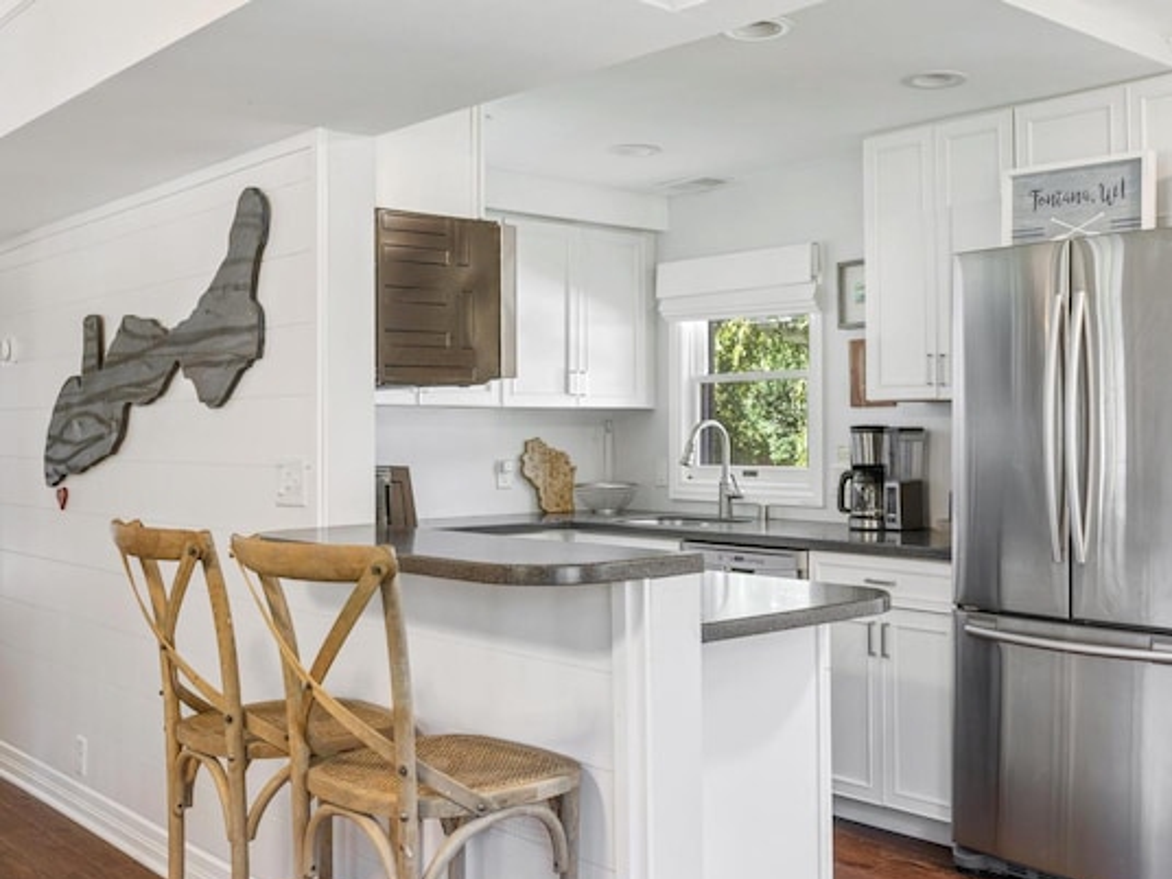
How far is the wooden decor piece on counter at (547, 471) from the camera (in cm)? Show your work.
Opposite edges: (542, 439), (543, 515)
Actual size ≈ 32.9 cm
Size in pixels = √((543 − 542)² + (515 − 439)²) = 76 px
Focal length ≈ 1300 px
Depth = focal length × actual size / size in pixels = 1300 × 32.9 / 76 = 562.8 cm
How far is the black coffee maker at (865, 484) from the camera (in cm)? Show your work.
Opposite edges: (864, 425), (859, 529)
Actual size ≈ 36.8 cm
Size in pixels = √((864 − 859)² + (529 − 425)²) = 104 px
Depth = focal length × actual size / size in pixels = 1300 × 36.8 / 104 = 460.0 cm
